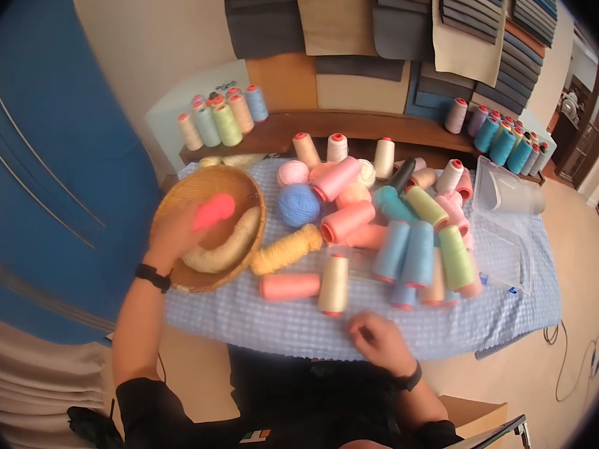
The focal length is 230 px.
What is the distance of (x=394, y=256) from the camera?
0.387 m

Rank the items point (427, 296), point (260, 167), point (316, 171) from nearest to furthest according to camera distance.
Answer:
point (427, 296)
point (316, 171)
point (260, 167)

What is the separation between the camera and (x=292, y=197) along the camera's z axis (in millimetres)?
457

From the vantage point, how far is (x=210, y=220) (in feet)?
1.503

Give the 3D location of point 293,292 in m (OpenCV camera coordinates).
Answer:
(-0.009, 0.125, 0.415)

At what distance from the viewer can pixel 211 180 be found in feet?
1.844

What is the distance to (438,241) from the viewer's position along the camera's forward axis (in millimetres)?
377

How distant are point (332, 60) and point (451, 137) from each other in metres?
0.392

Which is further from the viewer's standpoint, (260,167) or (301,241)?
(260,167)

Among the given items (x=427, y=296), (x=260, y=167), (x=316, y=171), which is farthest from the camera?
(x=260, y=167)

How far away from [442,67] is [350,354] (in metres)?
0.671

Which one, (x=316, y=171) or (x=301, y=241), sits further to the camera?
(x=316, y=171)

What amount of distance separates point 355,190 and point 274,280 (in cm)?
24.8

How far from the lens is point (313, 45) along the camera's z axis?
0.438 m

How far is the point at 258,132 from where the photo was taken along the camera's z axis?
0.596m

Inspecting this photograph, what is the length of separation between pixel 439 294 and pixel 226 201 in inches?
18.69

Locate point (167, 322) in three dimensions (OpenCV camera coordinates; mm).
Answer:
(-299, 226, 430)

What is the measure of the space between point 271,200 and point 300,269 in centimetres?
19.6

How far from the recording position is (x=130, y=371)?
23.0cm

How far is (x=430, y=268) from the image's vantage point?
13.56 inches

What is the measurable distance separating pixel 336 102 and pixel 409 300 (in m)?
0.562

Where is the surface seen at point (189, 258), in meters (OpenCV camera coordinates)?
(-0.233, 0.072, 0.451)
